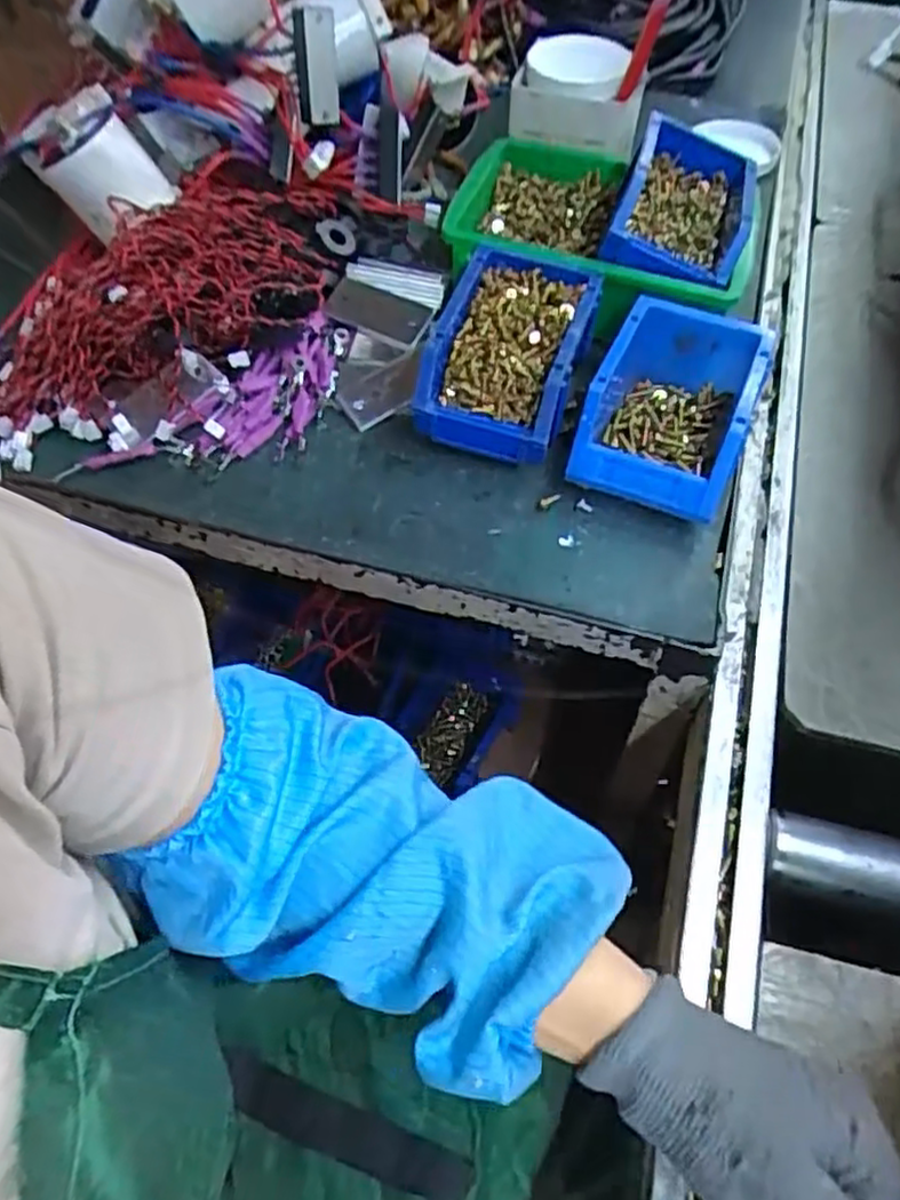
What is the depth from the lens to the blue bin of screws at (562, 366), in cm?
60.3
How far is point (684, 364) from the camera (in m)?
0.541
